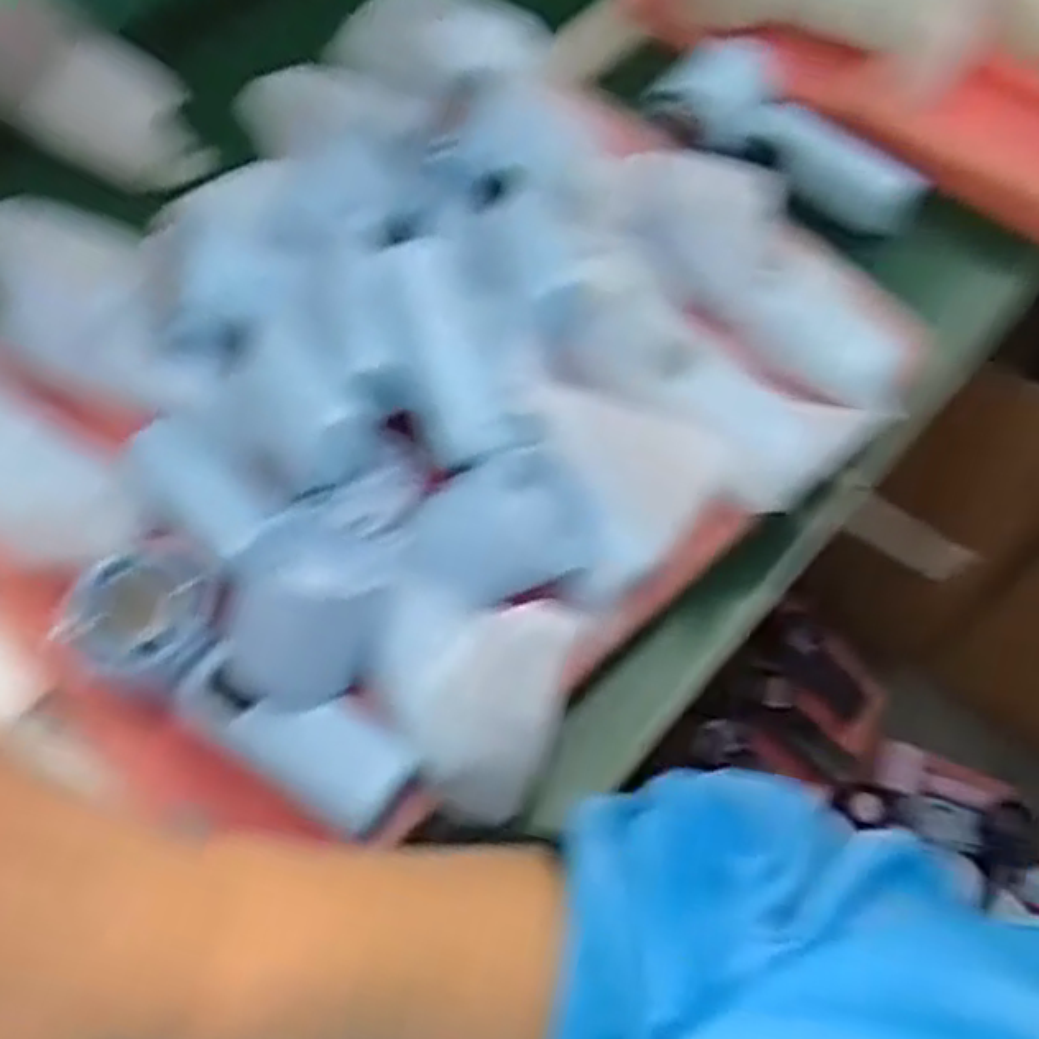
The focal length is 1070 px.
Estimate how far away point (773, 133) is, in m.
0.610
